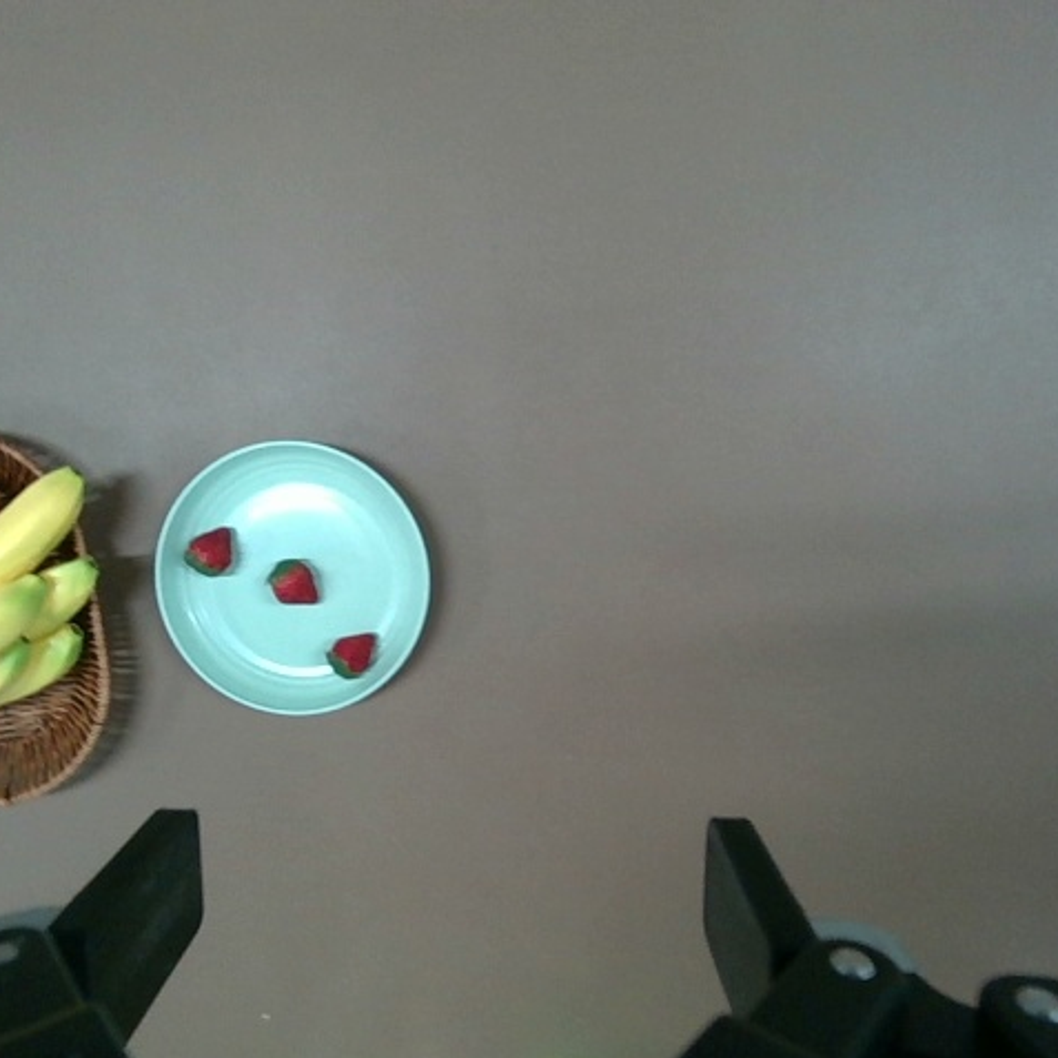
> In a list sorted by decreasing x-coordinate, would an object exactly at the image centre come after or before the red strawberry near x=291, y=577?
1) after
2) before
2
> Splitting the image down the middle, would the left piece hold less or more of the brown wicker basket near x=16, y=753 than the right piece?
1) more
2) less
1
